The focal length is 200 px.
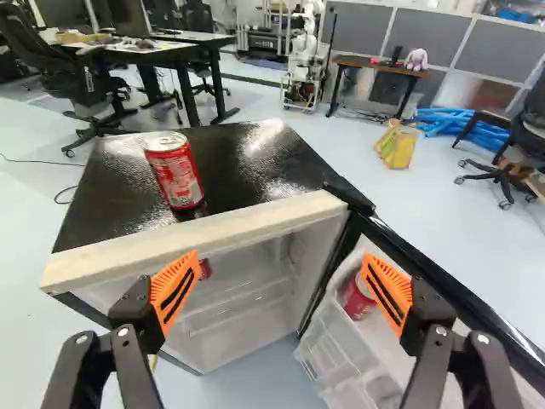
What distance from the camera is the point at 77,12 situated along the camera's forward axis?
168.1 centimetres

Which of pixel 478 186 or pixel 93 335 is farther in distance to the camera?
pixel 478 186

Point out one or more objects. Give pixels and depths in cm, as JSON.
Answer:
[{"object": "black-framed worktop", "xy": [163, 51], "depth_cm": 134.9}, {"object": "yellow bag", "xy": [395, 146], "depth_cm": 189.5}, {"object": "door rack", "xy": [335, 339], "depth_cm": 45.4}, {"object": "fridge", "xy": [179, 226], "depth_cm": 29.8}, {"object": "red-and-silver can", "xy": [175, 169], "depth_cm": 27.5}]

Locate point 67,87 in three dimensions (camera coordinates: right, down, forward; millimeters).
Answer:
(-1547, -921, 1413)

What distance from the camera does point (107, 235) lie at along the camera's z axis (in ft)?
0.919

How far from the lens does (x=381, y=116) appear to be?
2.932 metres

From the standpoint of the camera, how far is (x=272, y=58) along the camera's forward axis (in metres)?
4.962

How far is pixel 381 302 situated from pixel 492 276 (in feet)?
5.431

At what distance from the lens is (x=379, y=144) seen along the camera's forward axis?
217.4cm

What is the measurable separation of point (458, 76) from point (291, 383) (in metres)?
3.680

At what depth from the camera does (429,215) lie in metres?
1.556

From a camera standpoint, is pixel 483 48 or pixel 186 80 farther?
pixel 483 48

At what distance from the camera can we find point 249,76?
4039 millimetres

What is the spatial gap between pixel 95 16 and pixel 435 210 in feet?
11.400

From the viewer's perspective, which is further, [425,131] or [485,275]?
[425,131]

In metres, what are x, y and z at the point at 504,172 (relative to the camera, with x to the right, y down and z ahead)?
(1.981, -0.363, 1.733)

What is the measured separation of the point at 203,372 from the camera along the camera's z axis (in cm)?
77.1

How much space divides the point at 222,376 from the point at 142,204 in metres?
0.807
